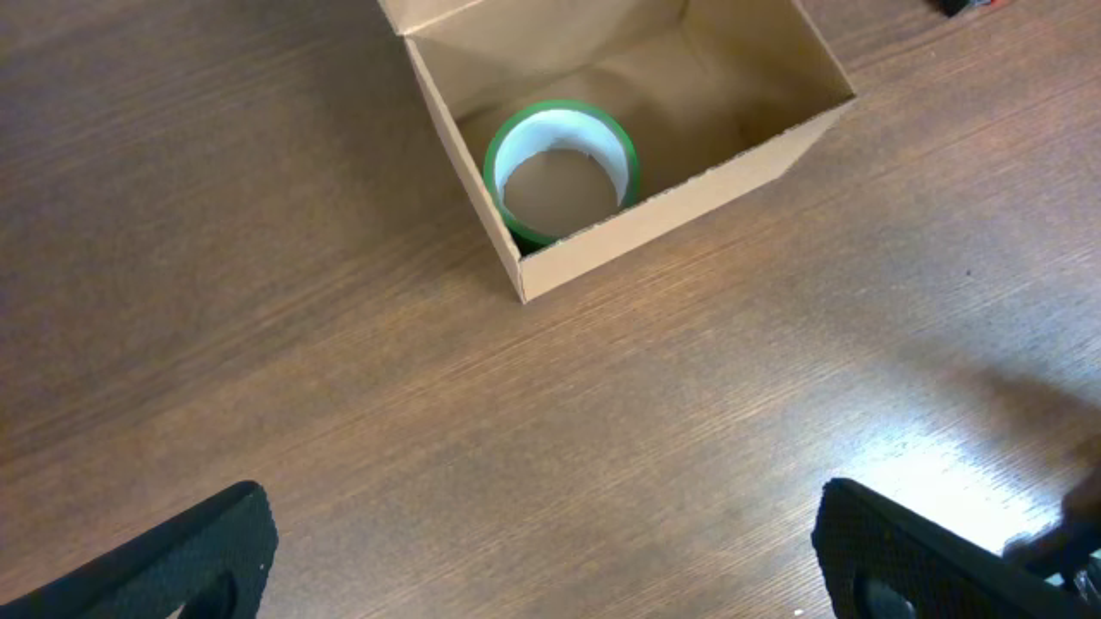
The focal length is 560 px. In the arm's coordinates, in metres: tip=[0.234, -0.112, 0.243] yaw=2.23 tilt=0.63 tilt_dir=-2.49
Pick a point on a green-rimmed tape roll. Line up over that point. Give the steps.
Green-rimmed tape roll: at (568, 126)
Where the gripper would land: (546, 438)
Offset right in the image ≈ 0.011 m
Offset up in the image ≈ 0.194 m
Image right, in the arm's axes = (cos(yaw), sin(yaw)) = (cos(2.23), sin(2.23)) = (-0.612, 0.790)
Image up, in the arm's axes = (-sin(yaw), cos(yaw)) = (-0.790, -0.612)
Move = offset right × image right + offset up × image up = 0.011 × (-0.612, 0.790) + 0.194 × (-0.790, -0.612) = (-0.160, -0.110) m
Goal = tip + move = (0.234, -0.112) + (-0.160, -0.110) = (0.074, -0.222) m
Distance to move = √((-0.160)² + (-0.110)²) = 0.194 m
Lined up before moving (within 0.02 m)? 0.194 ≥ 0.02, so no
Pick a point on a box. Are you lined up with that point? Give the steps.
Box: at (713, 74)
Where the gripper would land: (546, 438)
Offset right in the image ≈ 0.112 m
Offset up in the image ≈ 0.247 m
Image right, in the arm's axes = (cos(yaw), sin(yaw)) = (cos(2.23), sin(2.23)) = (-0.612, 0.790)
Image up, in the arm's axes = (-sin(yaw), cos(yaw)) = (-0.790, -0.612)
Move = offset right × image right + offset up × image up = 0.112 × (-0.612, 0.790) + 0.247 × (-0.790, -0.612) = (-0.264, -0.063) m
Goal = tip + move = (0.234, -0.112) + (-0.264, -0.063) = (-0.030, -0.175) m
Distance to move = √((-0.264)² + (-0.063)²) = 0.271 m
Lined up (within 0.02 m)? 0.271 ≥ 0.02, so no
